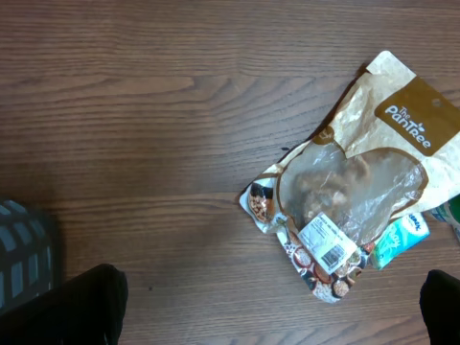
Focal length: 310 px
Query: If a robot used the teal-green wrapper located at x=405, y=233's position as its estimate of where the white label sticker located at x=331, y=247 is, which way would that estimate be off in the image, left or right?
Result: right
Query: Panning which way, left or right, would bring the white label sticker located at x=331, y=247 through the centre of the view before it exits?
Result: right
